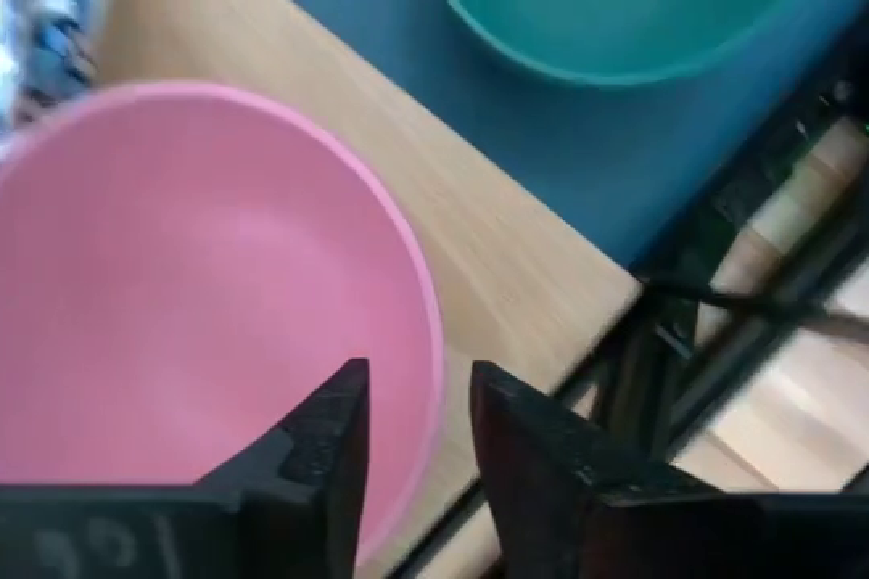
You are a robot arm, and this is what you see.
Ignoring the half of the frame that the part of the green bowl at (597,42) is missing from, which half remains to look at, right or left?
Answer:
Right.
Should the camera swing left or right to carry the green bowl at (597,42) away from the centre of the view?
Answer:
Left.
